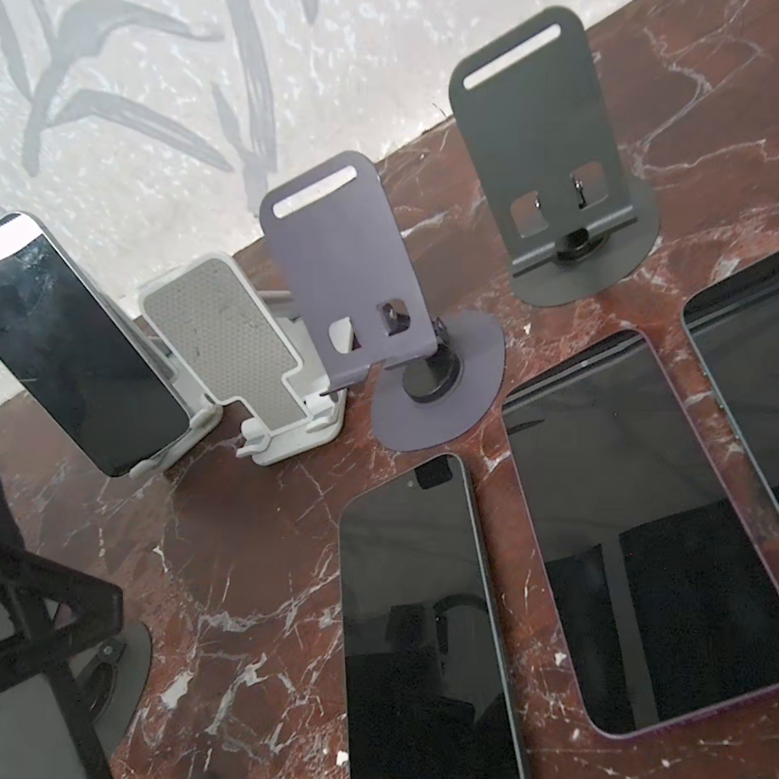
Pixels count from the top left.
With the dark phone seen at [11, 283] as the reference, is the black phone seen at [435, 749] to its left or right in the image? right
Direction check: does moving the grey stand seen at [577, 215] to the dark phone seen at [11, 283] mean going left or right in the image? left
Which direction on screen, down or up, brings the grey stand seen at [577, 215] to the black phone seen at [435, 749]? down
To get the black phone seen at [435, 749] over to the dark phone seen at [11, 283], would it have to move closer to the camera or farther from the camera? farther
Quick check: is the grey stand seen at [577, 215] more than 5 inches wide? no
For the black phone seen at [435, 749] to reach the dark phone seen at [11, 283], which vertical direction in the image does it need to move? up
